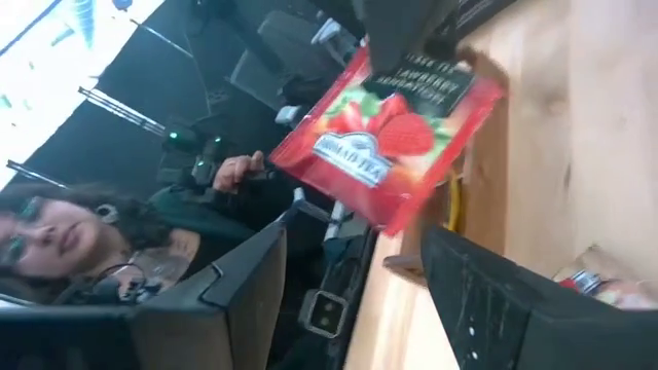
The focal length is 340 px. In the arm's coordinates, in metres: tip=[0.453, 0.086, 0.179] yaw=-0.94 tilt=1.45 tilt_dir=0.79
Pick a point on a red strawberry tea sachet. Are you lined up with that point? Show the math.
Red strawberry tea sachet: pixel (386, 134)
Where the gripper would land if lowered straight down: below the picture
Offset right in the picture: about 0.021 m
Offset up in the picture: about 0.046 m
Picture right, in the arm's axes = (cos(yaw), sin(yaw)) = (cos(-0.94), sin(-0.94)) = (0.590, -0.808)
Picture up, in the arm's axes = (-sin(yaw), cos(yaw)) = (0.808, 0.590)
Move = offset right * picture right + offset up * picture up = 0.021 * (0.590, -0.808) + 0.046 * (0.808, 0.590) = (0.050, 0.010) m
Goal = tip + move = (0.453, 0.086) + (0.050, 0.010) = (0.503, 0.096) m
Distance to move = sqrt(0.050^2 + 0.010^2) = 0.051 m
Lined up (within 0.02 m)? 0.051 >= 0.02, so no
